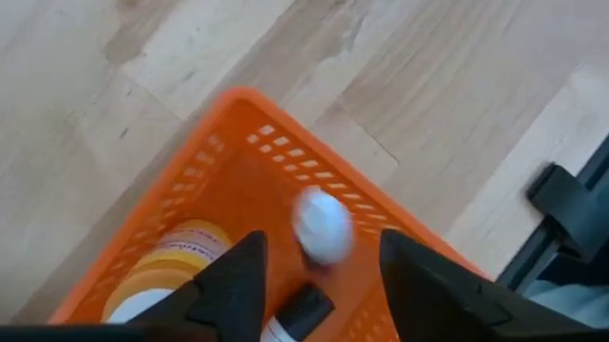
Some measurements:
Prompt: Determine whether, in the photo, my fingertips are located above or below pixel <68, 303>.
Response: above

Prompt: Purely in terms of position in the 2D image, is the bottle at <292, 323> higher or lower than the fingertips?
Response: lower

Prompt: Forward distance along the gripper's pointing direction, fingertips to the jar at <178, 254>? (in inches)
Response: 0.6 inches

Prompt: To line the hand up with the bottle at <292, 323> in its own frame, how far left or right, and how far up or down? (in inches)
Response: left 0.3 inches; down 2.5 inches

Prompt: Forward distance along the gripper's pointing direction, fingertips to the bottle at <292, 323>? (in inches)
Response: 1.6 inches

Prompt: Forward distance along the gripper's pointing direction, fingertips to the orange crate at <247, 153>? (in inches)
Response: 3.0 inches

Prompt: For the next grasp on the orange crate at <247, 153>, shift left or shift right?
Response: left

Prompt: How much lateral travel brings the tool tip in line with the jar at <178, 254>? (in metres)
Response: left 0.046 metres

